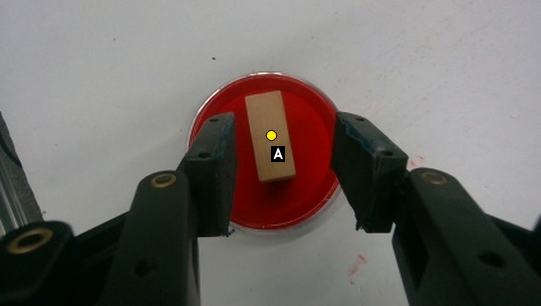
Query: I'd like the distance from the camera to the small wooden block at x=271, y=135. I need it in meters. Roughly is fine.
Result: Roughly 0.12 m.
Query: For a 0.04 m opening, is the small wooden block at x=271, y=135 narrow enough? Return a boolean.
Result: True
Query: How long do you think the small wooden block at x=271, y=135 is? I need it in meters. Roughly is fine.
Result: Roughly 0.04 m.
